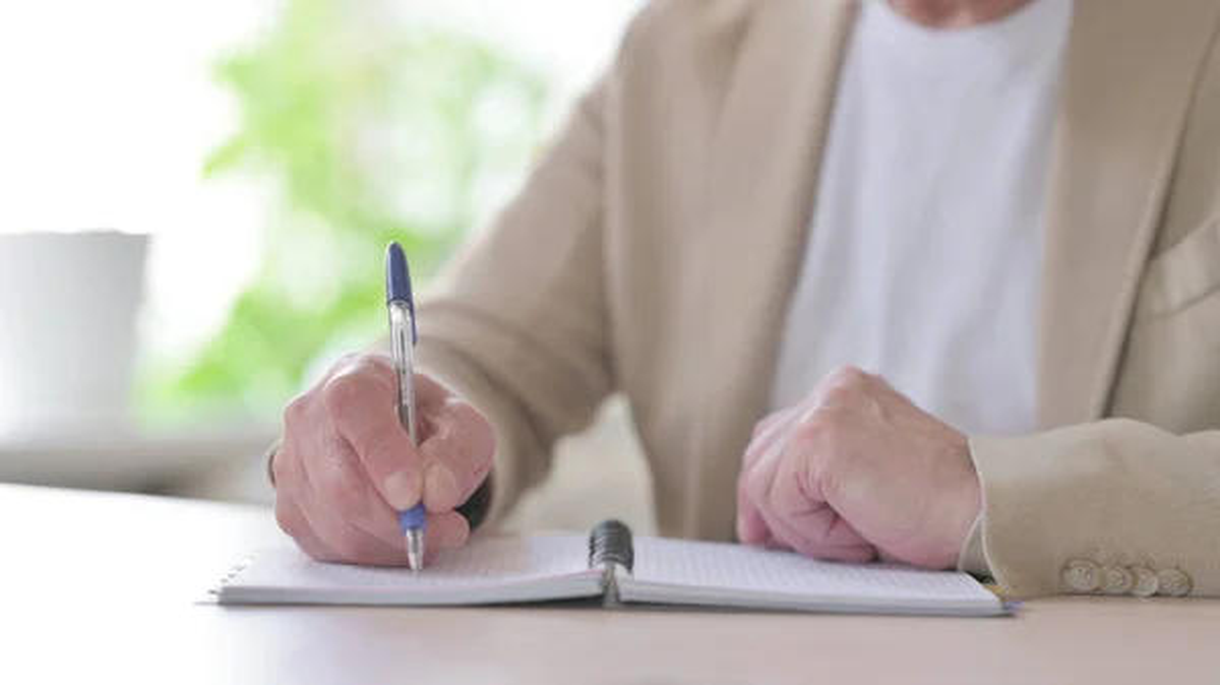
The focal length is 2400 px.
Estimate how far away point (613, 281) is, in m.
1.404
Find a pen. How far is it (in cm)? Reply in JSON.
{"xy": [407, 381], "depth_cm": 100.0}
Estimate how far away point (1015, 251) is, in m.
1.266
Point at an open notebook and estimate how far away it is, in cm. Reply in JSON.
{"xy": [617, 576], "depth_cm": 92.6}
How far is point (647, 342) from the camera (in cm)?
140.8
